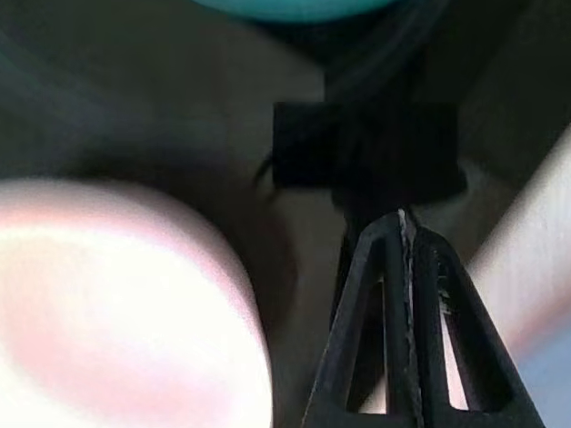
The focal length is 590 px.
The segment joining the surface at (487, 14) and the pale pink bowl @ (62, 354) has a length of 186 millimetres.
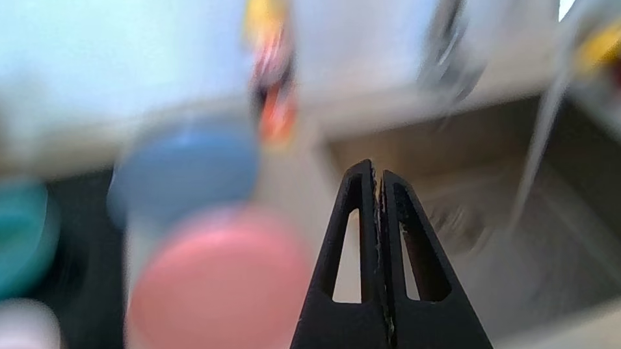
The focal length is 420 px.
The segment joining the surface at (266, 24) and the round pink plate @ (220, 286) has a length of 324 millimetres.
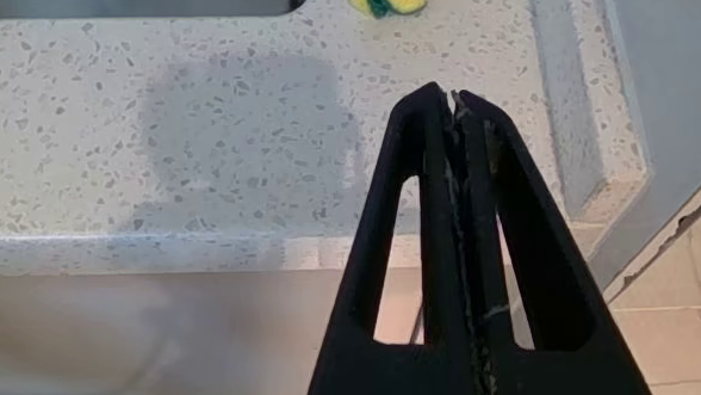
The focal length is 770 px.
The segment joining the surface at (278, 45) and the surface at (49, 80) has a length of 91 millimetres.
